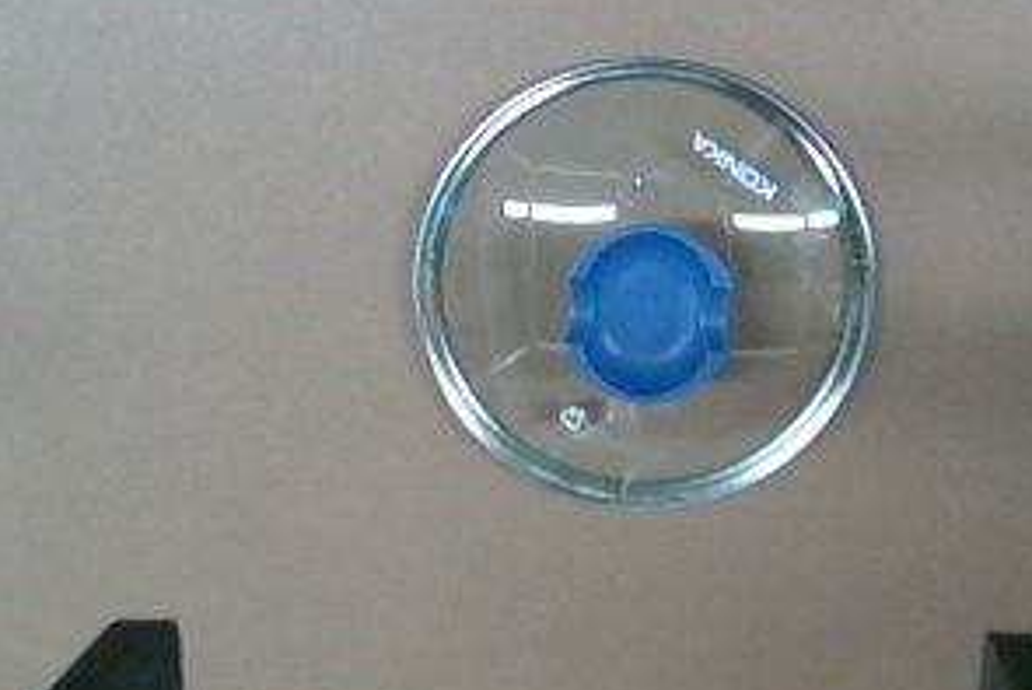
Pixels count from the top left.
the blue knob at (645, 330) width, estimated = 5 cm
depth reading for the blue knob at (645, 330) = 46 cm
